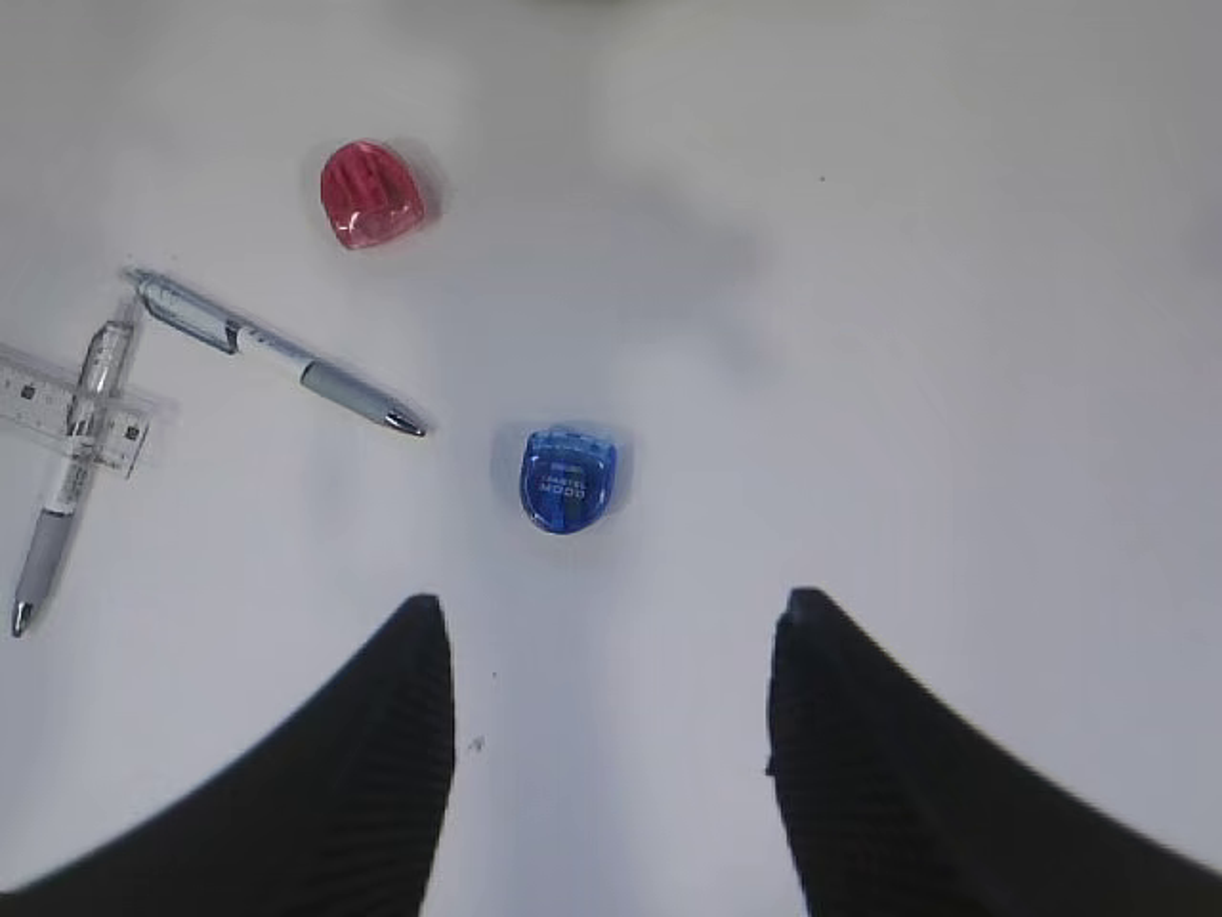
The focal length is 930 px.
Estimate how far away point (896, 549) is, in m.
0.376
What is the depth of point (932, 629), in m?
0.373
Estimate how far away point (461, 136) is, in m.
0.402
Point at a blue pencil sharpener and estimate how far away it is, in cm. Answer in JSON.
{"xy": [562, 478], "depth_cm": 37.1}
